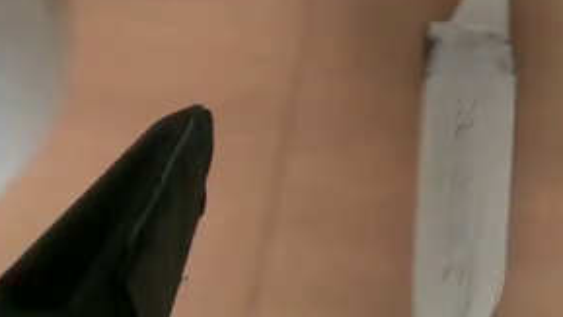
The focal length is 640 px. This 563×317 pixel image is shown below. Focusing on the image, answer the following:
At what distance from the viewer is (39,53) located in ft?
1.189

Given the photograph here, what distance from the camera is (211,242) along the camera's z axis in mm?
327

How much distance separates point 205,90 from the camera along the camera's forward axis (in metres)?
0.351

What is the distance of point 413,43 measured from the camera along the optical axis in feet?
1.057

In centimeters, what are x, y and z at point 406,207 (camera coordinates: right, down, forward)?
(6.0, 2.4, 30.2)

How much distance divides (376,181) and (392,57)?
2.61 inches

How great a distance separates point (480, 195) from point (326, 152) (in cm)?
8.1

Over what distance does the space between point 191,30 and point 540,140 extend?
0.645 ft

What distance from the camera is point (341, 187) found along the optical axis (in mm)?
315

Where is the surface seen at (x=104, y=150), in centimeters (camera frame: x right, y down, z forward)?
(-9.0, -0.4, 35.7)

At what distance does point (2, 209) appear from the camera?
364 millimetres

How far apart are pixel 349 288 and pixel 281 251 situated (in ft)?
0.125

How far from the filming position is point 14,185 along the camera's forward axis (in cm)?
36.6

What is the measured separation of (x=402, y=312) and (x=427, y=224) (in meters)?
0.042

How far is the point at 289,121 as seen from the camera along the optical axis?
13.07 inches

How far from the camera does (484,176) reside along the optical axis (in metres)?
0.283

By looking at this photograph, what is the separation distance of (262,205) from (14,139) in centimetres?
12.9

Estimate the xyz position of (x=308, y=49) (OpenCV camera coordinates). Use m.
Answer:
(0.015, -0.058, 0.339)
